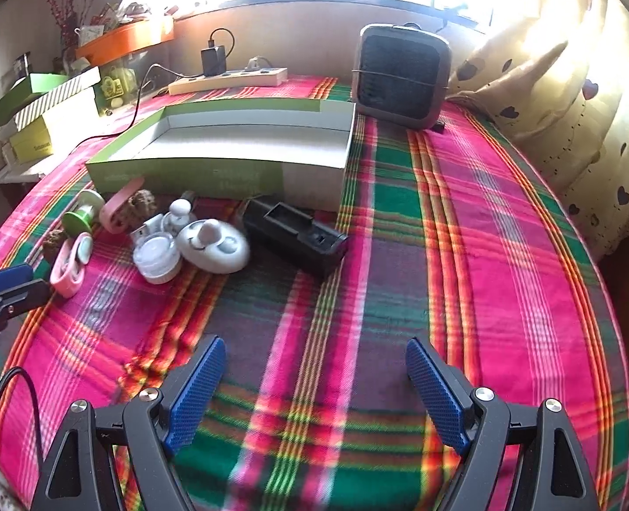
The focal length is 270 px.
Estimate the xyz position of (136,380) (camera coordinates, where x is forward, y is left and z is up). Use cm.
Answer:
(10.1, 8.8, -6.0)

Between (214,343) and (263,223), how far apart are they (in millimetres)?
71

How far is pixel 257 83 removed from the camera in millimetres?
429

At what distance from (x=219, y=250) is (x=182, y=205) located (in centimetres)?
3.8

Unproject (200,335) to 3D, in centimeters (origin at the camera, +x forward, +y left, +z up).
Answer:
(12.1, 5.6, -3.9)

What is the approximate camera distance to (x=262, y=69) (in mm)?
452

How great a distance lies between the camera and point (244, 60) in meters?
0.535

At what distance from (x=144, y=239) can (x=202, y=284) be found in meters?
0.048

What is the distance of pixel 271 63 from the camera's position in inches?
20.93

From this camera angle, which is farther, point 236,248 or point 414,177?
point 414,177

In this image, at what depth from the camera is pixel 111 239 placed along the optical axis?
0.164m

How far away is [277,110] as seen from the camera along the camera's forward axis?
0.872 ft

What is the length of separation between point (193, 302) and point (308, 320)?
6.2 centimetres

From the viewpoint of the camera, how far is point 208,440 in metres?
0.088

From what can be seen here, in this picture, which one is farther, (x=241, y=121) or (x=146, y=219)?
(x=241, y=121)

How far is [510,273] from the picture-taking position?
0.154 metres

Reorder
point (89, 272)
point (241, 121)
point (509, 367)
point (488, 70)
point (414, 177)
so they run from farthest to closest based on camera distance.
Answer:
point (488, 70)
point (241, 121)
point (414, 177)
point (89, 272)
point (509, 367)

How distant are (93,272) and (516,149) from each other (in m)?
0.554

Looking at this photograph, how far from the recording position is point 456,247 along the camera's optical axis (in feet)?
0.547

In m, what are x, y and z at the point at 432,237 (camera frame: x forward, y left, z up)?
(0.171, -0.080, 0.012)

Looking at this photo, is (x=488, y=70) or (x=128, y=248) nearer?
(x=128, y=248)

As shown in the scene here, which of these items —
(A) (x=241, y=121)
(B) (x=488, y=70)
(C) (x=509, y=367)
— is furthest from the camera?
(B) (x=488, y=70)

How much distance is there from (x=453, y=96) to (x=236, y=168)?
1.729ft
